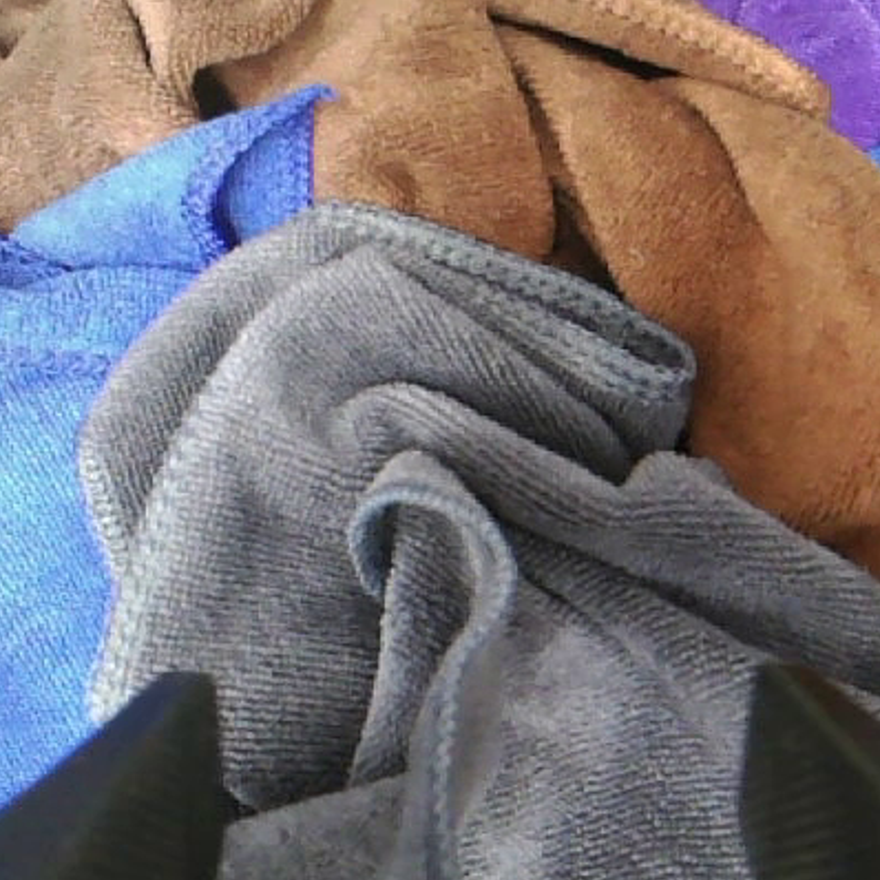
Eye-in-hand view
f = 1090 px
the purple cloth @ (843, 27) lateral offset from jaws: 3 inches right
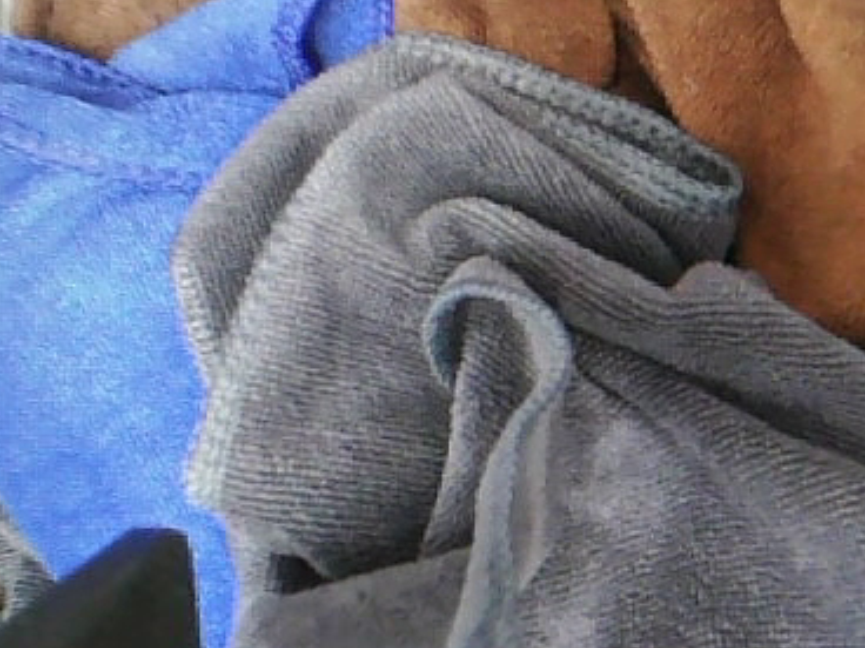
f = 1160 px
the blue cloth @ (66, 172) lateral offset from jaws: 3 inches left
